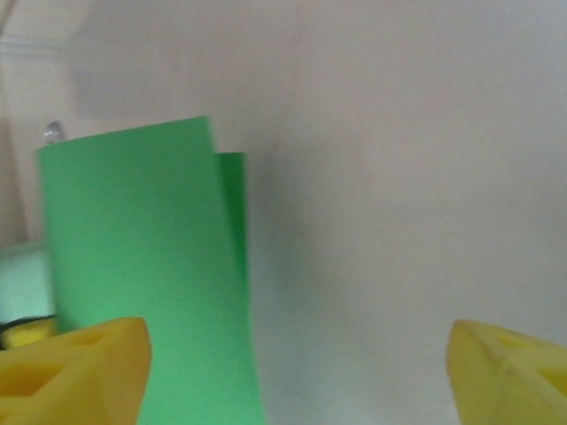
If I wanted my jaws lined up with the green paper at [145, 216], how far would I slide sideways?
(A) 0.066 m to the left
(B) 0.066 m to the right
(A) 0.066 m to the left

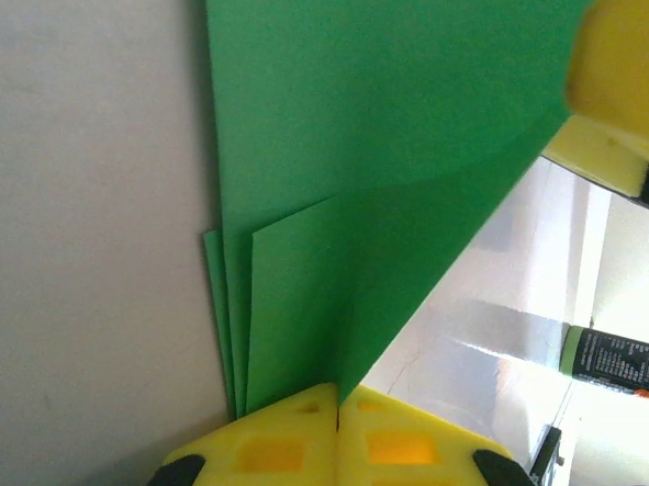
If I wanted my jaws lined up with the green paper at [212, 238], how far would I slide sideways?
0.020 m to the left

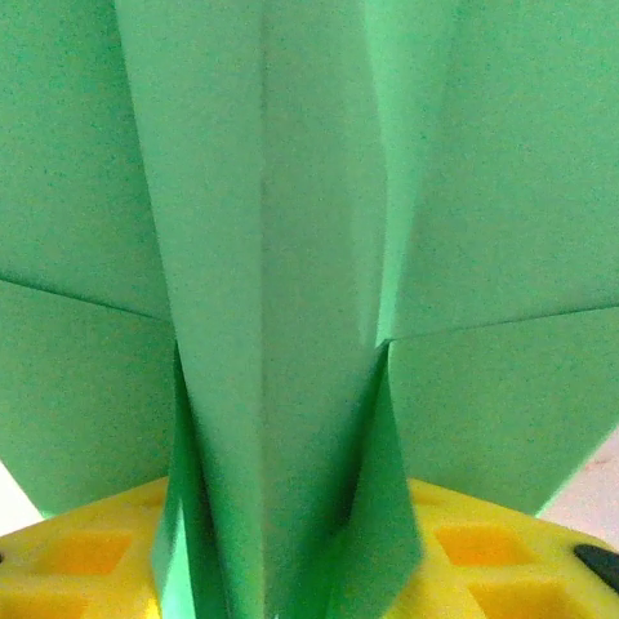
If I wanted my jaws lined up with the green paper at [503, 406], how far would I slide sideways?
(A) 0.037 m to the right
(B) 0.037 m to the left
(A) 0.037 m to the right

